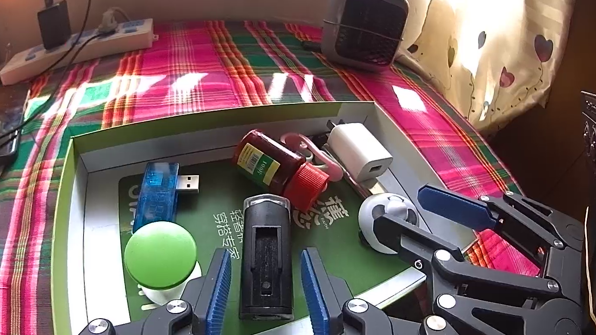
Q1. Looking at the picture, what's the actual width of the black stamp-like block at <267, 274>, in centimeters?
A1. 2.4 cm

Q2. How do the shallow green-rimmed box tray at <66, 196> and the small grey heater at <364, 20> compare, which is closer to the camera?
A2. The shallow green-rimmed box tray

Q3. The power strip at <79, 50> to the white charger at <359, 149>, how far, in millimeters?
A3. 345 mm

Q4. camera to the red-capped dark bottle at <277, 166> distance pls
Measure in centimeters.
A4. 15.5 cm

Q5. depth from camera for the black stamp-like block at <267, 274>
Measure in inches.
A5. 4.8 in

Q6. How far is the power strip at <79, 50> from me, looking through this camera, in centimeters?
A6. 24.7 cm

